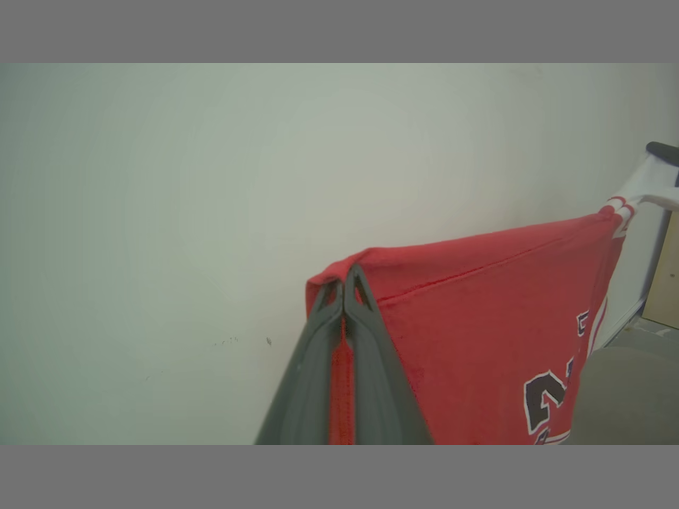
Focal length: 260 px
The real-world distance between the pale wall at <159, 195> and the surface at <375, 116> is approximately 26.6 cm.
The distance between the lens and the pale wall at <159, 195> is 24.7 cm.
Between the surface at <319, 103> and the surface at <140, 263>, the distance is 26.1 cm.
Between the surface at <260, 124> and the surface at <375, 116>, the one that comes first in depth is the surface at <260, 124>.
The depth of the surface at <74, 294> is 22.7 cm.
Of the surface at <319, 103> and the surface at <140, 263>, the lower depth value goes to the surface at <140, 263>.
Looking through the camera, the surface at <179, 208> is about 25.5 cm away.
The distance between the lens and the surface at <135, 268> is 24.4 cm.
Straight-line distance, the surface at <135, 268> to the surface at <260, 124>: 19.6 cm.
